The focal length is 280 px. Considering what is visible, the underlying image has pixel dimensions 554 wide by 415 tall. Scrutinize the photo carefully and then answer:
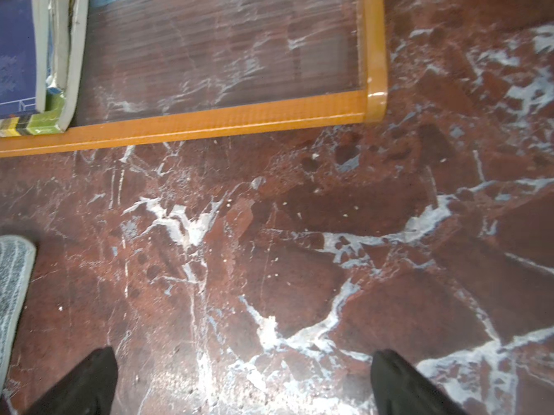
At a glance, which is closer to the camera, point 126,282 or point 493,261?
point 493,261

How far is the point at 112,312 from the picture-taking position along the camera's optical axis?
0.235m

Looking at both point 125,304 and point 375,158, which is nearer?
point 375,158

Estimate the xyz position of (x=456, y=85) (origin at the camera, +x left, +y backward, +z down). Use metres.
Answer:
(-0.122, -0.208, -0.079)

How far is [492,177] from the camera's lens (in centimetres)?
20.0

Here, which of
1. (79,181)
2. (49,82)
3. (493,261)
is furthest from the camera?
(79,181)

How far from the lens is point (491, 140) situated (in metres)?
0.202

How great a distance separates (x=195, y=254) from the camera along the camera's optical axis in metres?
0.227

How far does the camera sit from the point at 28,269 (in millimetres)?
250

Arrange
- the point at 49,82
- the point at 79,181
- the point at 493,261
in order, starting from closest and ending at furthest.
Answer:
the point at 493,261
the point at 49,82
the point at 79,181

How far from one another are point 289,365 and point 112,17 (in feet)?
1.130

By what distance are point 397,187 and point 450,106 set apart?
2.47 inches

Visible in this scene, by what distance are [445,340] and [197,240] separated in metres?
0.185

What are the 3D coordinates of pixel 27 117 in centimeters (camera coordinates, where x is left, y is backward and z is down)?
(24.0, -23.7, -8.1)

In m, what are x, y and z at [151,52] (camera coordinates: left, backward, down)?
(0.122, -0.252, -0.140)

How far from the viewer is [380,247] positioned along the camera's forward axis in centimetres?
20.6

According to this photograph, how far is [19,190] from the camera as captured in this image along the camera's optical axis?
268 mm

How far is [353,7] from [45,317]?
1.243 ft

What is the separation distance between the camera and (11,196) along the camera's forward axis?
0.882 feet

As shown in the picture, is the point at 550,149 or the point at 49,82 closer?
the point at 550,149

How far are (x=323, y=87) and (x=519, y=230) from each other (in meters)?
0.153

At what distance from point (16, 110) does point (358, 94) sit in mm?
291

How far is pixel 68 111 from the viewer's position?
0.783 feet
